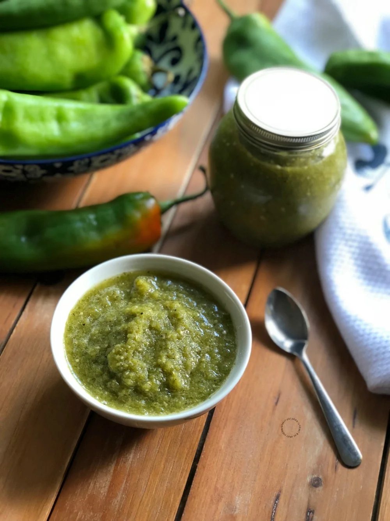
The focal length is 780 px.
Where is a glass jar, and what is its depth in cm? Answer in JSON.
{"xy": [277, 158], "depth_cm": 51.2}
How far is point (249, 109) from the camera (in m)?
0.51
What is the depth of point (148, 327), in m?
0.47
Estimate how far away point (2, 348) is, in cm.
50.5
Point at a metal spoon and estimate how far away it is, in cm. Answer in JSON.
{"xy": [296, 344], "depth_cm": 52.4}
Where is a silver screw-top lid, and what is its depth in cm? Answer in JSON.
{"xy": [287, 109], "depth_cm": 51.2}
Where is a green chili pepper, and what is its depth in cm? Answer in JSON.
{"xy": [107, 92], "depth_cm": 60.8}
